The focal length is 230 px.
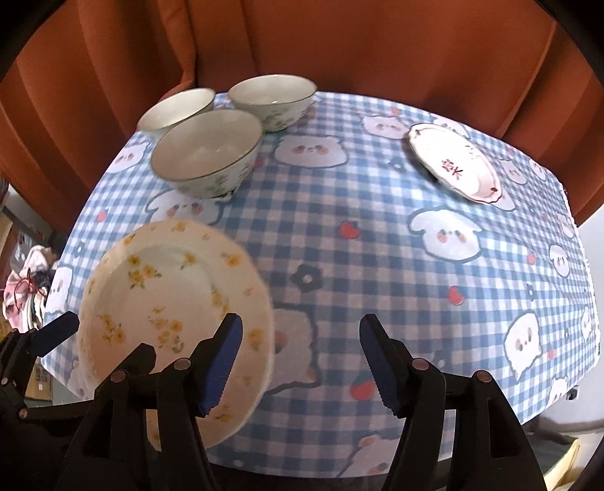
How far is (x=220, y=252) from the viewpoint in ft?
0.593

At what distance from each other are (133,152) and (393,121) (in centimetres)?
48.5

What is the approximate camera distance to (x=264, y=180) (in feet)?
0.894

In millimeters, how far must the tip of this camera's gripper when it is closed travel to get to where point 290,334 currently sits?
74

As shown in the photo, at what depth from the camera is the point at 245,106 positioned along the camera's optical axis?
9.50 inches

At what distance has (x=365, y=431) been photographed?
0.521 ft

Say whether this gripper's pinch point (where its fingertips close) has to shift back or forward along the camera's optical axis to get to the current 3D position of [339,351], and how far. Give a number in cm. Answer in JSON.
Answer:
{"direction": "forward", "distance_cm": 6.2}

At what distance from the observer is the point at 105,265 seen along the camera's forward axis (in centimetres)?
17.4

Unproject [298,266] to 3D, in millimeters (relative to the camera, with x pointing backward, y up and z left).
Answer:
(-225, -7, 2)

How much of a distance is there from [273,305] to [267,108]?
0.230 m

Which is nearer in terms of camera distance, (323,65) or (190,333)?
(190,333)

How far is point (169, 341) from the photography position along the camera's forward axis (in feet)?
0.571

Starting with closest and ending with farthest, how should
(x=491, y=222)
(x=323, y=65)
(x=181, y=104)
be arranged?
(x=491, y=222) < (x=181, y=104) < (x=323, y=65)

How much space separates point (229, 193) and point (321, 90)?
12.80 inches

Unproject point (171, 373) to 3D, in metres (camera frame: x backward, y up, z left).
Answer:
(-0.067, -0.041, 0.046)

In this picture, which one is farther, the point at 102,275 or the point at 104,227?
the point at 104,227

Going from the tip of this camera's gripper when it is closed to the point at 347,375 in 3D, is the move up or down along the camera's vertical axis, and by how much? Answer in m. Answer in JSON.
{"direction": "down", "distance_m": 0.065}

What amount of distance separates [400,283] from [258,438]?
0.653 feet

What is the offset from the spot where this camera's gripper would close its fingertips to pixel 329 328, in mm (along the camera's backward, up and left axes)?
(-71, -25, -25)

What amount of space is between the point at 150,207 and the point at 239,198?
0.127 meters

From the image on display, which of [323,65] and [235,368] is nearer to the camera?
[235,368]

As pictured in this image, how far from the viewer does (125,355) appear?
16.1 cm

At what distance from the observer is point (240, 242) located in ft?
0.770

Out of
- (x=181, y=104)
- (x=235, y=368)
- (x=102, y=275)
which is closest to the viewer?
(x=235, y=368)

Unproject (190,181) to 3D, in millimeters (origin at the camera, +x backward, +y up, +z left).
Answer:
(-181, 69, 97)

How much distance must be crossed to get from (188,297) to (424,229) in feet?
0.865

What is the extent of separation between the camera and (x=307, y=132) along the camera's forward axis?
1.051 feet
